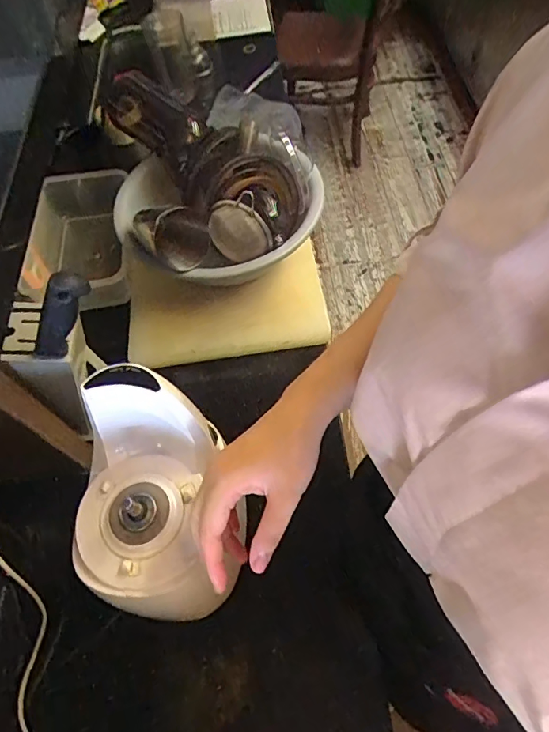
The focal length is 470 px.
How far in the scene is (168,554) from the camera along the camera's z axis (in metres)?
0.411

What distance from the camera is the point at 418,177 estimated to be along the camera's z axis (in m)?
2.253

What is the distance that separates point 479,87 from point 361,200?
0.919m

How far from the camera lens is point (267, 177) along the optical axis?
660 mm

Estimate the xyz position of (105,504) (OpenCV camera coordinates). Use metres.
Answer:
(-0.159, 0.131, 0.440)

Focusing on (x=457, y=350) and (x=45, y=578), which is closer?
(x=457, y=350)

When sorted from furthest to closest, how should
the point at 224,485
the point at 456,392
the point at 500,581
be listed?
1. the point at 224,485
2. the point at 456,392
3. the point at 500,581

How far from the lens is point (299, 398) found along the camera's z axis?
39.3 cm

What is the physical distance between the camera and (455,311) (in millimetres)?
237

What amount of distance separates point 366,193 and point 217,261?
1733 millimetres

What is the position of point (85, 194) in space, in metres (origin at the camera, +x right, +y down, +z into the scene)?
(-0.337, -0.306, 0.832)

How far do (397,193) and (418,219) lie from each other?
199 millimetres

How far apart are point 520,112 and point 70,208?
818 millimetres

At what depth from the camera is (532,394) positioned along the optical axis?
195mm

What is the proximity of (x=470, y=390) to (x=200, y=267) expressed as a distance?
47.8 cm

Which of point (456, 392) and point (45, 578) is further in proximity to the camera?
point (45, 578)

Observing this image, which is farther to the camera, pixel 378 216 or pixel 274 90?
pixel 378 216

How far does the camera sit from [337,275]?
191.0 cm

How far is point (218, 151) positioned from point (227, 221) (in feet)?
0.547

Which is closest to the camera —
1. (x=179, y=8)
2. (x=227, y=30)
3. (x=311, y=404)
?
(x=311, y=404)

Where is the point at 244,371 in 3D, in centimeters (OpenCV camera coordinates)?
(-4.4, 0.9, 68.9)

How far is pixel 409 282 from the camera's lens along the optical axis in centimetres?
27.5

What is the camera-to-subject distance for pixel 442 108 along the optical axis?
237.8 centimetres
